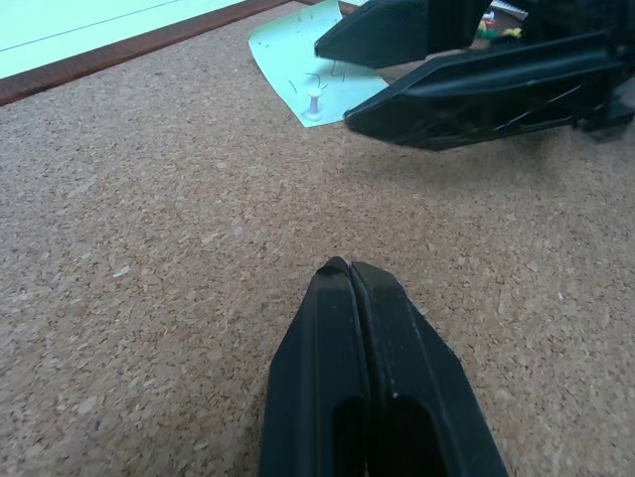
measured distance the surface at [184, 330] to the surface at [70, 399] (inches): 1
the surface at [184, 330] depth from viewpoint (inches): 4
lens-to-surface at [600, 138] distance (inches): 7
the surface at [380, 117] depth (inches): 5
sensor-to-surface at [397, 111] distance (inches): 5
